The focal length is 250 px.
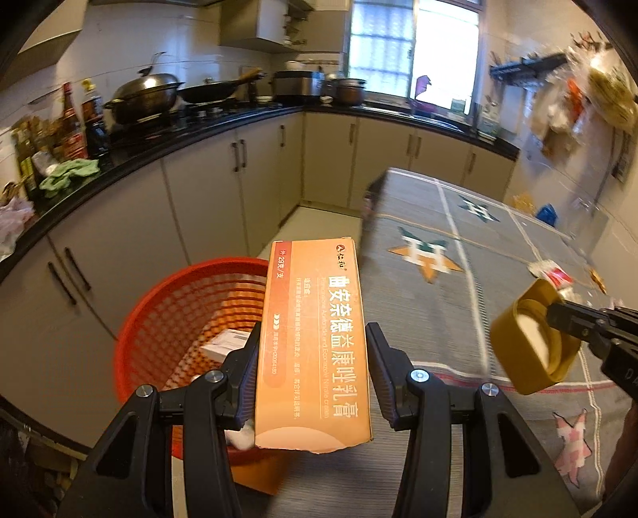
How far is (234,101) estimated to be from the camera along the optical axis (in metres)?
1.02

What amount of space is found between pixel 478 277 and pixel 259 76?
1.08 metres

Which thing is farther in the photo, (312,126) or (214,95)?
(312,126)

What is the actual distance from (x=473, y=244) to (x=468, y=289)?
122 mm

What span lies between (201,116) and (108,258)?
2.240ft

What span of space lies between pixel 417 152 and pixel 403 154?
94 mm

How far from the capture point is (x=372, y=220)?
0.36 m

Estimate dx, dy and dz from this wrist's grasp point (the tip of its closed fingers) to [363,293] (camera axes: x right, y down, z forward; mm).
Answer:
(46, -7, 106)

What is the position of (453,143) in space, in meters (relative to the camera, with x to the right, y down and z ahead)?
(0.842, -0.751, 1.212)

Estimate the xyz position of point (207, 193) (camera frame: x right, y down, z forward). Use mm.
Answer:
(-403, -263, 805)

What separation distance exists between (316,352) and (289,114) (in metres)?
1.45

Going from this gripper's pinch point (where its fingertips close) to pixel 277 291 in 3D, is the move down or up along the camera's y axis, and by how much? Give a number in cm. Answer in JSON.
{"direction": "up", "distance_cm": 2.2}

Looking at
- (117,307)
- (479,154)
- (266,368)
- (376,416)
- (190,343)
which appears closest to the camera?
(266,368)

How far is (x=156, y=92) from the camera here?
1.865 feet

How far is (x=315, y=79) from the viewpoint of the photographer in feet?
4.18

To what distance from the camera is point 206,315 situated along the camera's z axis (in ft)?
0.90

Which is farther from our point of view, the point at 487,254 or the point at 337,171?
the point at 337,171

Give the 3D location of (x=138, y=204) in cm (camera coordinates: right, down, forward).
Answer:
(-48.5, -16.5, 52.0)

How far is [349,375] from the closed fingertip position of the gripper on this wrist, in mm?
43

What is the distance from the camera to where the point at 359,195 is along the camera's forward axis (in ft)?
5.45

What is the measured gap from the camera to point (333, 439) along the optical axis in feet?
0.24

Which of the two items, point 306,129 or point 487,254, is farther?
point 306,129

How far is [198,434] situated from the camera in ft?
0.16

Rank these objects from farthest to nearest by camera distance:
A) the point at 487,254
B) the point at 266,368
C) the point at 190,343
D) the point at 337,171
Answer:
the point at 337,171, the point at 487,254, the point at 190,343, the point at 266,368

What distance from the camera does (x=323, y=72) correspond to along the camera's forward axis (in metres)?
1.57

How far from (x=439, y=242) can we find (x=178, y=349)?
14.84 inches

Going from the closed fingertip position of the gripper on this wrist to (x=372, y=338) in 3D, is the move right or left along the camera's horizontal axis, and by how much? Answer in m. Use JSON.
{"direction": "right", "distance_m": 0.025}
